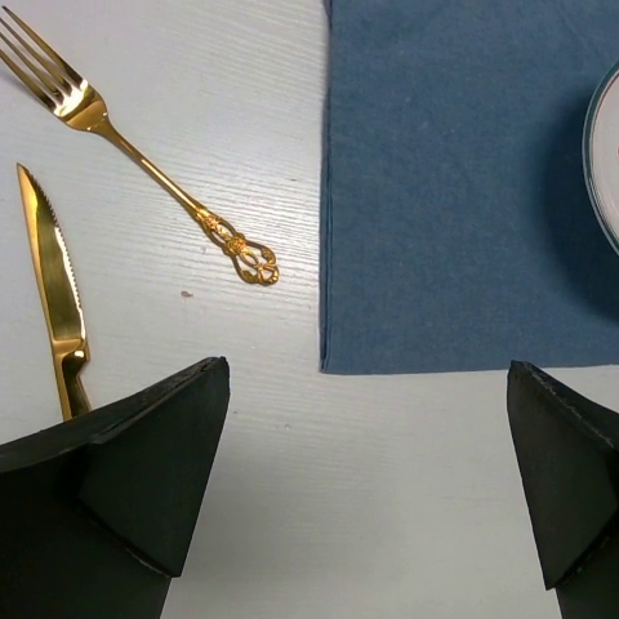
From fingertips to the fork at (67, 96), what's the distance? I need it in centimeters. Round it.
The gap is 27 centimeters.
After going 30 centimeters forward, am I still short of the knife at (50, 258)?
no
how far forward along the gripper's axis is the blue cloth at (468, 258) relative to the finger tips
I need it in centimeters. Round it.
About 19 centimeters, forward only.
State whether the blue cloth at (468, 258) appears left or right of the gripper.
I'd say right.
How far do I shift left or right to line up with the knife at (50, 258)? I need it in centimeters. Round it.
Roughly 19 centimeters left.
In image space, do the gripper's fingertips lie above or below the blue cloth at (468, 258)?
The gripper's fingertips appear below the blue cloth at (468, 258) in the frame.
